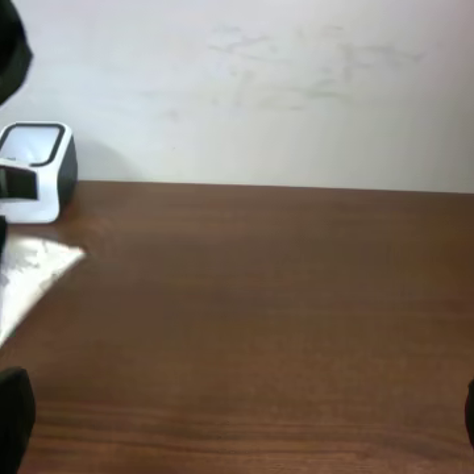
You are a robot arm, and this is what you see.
Q: The pouch seen at (23, 279) - right of the hand or not? Write 1 for yes and 0 for no.
A: 0
Q: I'd like the distance from the camera to the pouch seen at (23, 279). Use centimetres.
A: 35.9
